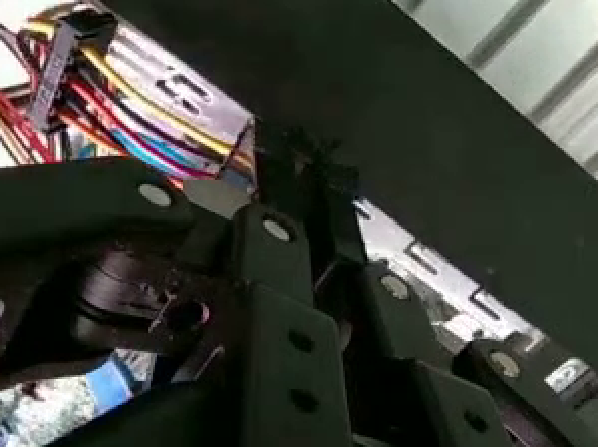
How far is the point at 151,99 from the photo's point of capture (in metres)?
0.169

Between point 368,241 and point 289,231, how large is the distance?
0.069 m

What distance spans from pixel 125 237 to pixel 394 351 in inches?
1.58

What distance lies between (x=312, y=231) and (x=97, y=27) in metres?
0.062

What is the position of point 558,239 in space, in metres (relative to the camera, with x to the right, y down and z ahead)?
(0.060, 0.004, 0.189)

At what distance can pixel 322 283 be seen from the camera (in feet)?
0.432

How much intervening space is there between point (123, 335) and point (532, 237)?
0.368ft

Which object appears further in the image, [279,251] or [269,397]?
[279,251]

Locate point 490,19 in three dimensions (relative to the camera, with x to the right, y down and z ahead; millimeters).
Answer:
(80, -86, 340)

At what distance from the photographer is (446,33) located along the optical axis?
13.44 inches

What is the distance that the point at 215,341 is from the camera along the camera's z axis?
0.324 ft

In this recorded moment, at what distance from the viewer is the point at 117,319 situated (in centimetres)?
10.8

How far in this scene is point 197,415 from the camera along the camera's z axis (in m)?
0.084

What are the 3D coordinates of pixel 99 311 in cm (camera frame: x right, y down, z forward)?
(-2.7, 1.2, 10.7)

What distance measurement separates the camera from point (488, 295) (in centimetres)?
20.0

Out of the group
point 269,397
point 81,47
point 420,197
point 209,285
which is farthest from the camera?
point 420,197

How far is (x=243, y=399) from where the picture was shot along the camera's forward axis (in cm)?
7.9

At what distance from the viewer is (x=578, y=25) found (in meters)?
0.344

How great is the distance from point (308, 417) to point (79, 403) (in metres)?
0.348

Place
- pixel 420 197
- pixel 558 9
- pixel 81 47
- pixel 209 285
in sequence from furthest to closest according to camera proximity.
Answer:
pixel 558 9
pixel 420 197
pixel 81 47
pixel 209 285

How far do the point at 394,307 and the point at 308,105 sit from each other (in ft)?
0.201

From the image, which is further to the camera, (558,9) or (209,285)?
(558,9)
